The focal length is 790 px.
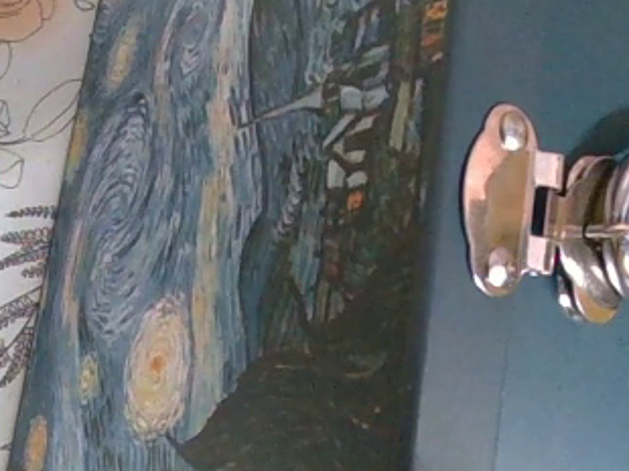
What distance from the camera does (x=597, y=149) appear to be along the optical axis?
0.354ft

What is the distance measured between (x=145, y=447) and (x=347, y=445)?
5.3 centimetres

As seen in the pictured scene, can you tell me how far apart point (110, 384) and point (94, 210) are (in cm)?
4.1

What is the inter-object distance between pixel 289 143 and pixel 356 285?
0.027 metres

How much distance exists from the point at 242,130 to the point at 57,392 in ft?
0.256

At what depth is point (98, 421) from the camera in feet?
0.477

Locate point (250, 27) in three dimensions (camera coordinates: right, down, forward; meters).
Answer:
(-0.010, -0.032, 0.125)

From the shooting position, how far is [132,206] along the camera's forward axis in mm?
151

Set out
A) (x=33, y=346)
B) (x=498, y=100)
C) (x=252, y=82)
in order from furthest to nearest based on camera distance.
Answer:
(x=33, y=346)
(x=252, y=82)
(x=498, y=100)

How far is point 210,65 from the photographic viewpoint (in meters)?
0.134

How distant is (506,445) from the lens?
9.7 cm

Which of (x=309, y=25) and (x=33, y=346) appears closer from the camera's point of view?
(x=309, y=25)

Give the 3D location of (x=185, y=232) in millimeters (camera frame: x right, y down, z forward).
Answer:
(-21, 0, 130)

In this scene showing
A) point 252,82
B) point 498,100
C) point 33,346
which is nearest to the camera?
point 498,100

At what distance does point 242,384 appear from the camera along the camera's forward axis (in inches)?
4.20

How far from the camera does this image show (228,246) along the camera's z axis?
0.117 m

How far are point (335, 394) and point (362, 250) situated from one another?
0.017 meters

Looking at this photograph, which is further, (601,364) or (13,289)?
(13,289)

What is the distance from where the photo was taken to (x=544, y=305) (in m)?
0.102

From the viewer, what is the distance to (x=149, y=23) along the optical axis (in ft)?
0.535

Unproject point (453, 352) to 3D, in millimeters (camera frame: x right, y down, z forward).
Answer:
(15, 13, 85)

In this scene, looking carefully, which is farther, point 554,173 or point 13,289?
point 13,289

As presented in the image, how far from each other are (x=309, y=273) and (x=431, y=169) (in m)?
0.022
